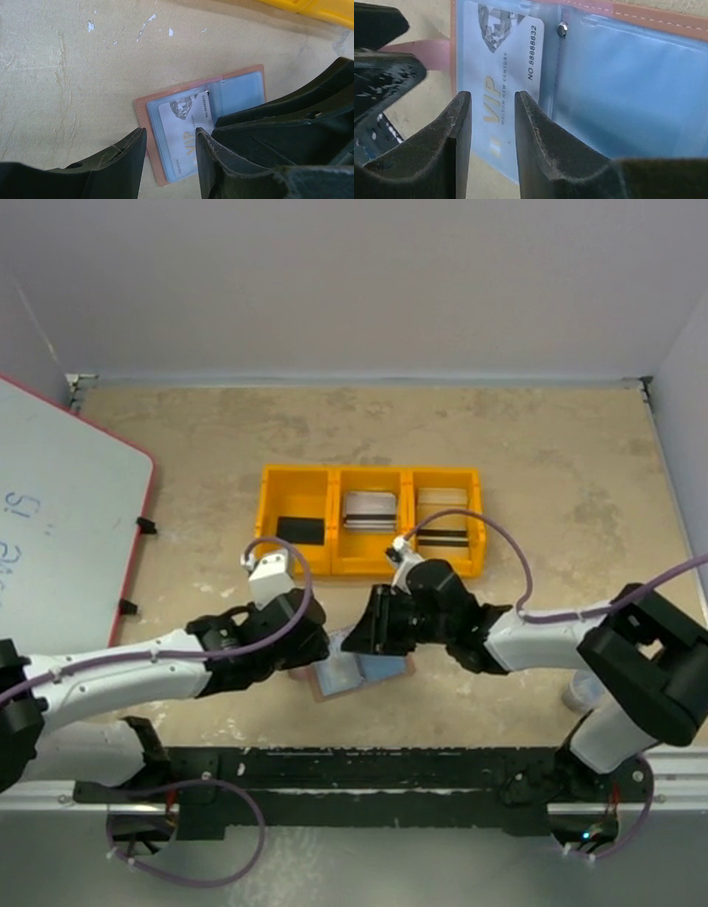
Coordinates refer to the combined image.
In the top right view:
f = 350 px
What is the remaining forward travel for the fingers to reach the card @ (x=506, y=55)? Around 0.025 m.
